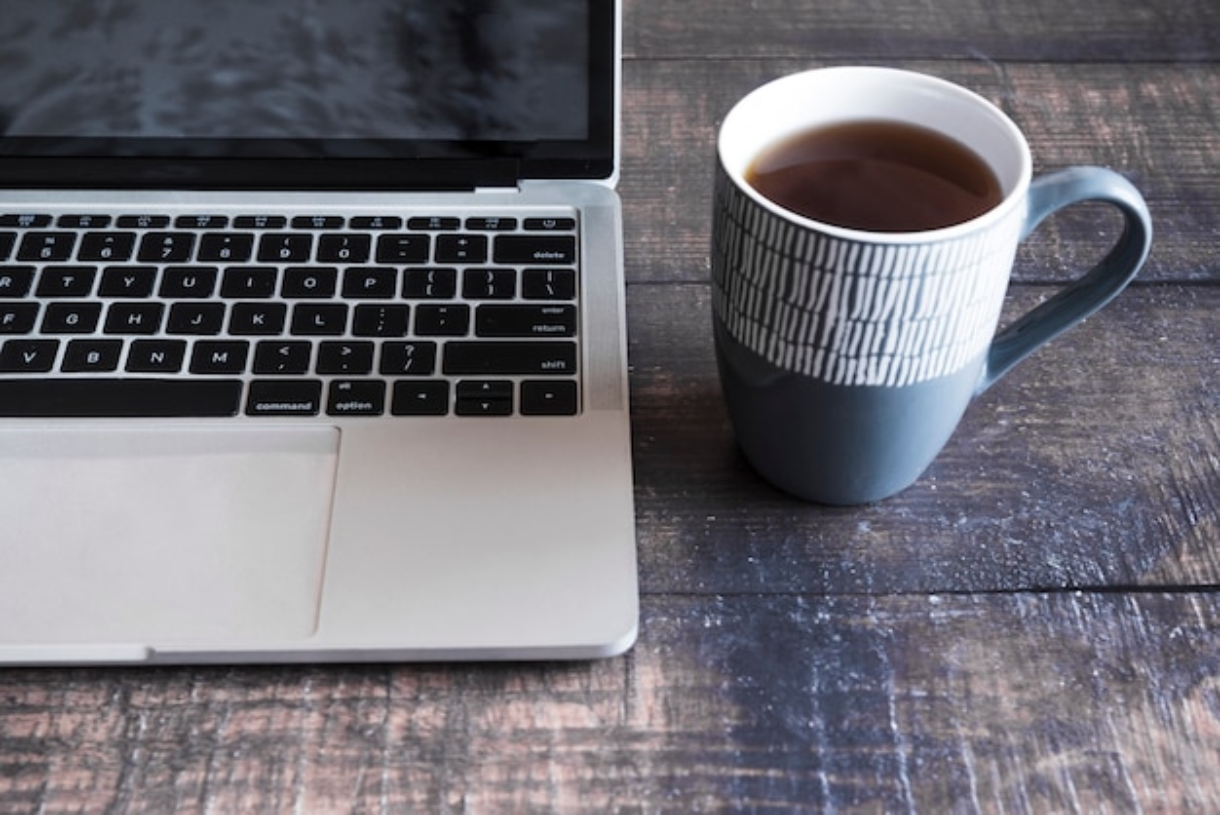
Compute the real length of the dark tea at (x=877, y=178). No need to be exact. Use a full sentence. -> Along its longest axis, the dark tea at (x=877, y=178) measures 71 mm.
Compute the real length of the enter key at (x=527, y=320). No need to be exact. Use a full sentence. -> Along its longest axis, the enter key at (x=527, y=320) measures 31 mm.
Compute the real length of the mug rim. No need to be exact. Use a full sentence. -> Along its longest axis, the mug rim measures 88 mm.
Compute the real length of the shift key at (x=511, y=359). No need to be exact. Use a full sentence. -> Along its longest axis, the shift key at (x=511, y=359) measures 40 mm.
Teleop here, how wide is the mug at (x=879, y=297) so I can set the jaws? No need to be exact. Use a full sentence. -> The mug at (x=879, y=297) is roughly 96 mm across.
